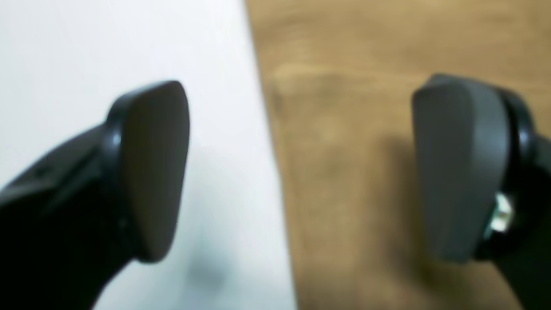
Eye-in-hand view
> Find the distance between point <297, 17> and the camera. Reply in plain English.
Seen from the camera, point <297, 17> lies at a depth of 15.7 cm.
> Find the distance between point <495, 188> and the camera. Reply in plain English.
Seen from the camera, point <495, 188> lies at a depth of 7.7 cm.
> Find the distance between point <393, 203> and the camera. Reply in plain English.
Seen from the camera, point <393, 203> lies at a depth of 16.9 cm.
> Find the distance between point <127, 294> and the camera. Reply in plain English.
Seen from the camera, point <127, 294> lies at a depth of 20.4 cm.
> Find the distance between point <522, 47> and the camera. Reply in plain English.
Seen from the camera, point <522, 47> lies at a depth of 14.4 cm.
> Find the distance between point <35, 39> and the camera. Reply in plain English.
Seen from the camera, point <35, 39> lies at a depth of 17.7 cm.
